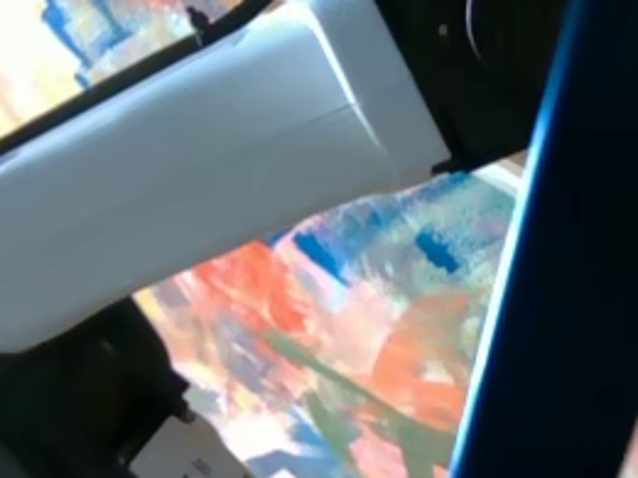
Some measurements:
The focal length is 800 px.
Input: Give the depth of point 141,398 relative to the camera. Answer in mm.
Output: 343 mm from the camera.
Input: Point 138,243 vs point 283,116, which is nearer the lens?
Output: Point 283,116.
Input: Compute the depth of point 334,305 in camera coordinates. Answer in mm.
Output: That's 1058 mm.
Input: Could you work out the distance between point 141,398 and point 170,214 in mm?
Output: About 122 mm apart.
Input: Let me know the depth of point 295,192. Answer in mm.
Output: Looks like 231 mm.
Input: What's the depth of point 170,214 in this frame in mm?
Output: 249 mm from the camera.
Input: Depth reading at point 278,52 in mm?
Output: Somewhere near 217 mm.
